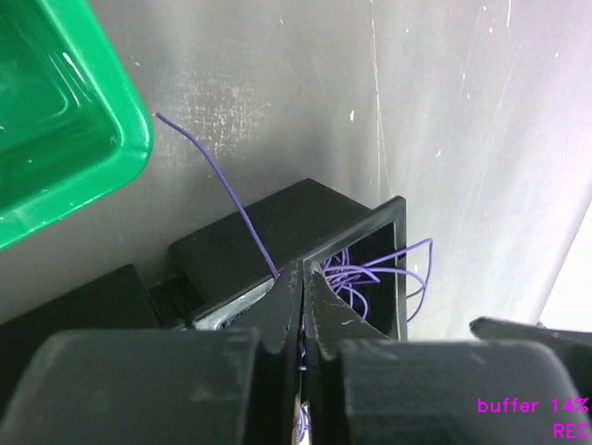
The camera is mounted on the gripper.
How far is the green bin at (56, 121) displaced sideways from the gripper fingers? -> 10.7 cm left
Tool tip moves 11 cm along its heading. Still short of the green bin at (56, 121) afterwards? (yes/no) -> No
